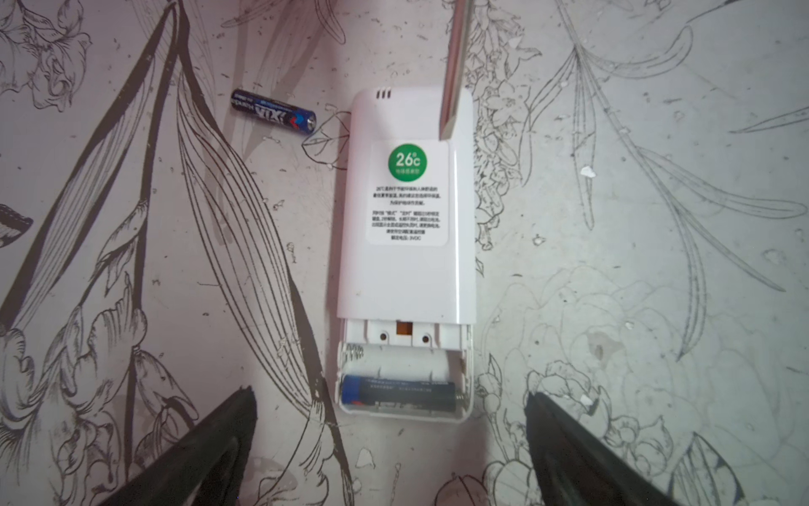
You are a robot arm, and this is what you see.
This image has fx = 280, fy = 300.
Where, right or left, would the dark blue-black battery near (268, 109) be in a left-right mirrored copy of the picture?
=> right
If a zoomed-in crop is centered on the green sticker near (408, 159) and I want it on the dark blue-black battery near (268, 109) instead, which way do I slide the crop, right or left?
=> left
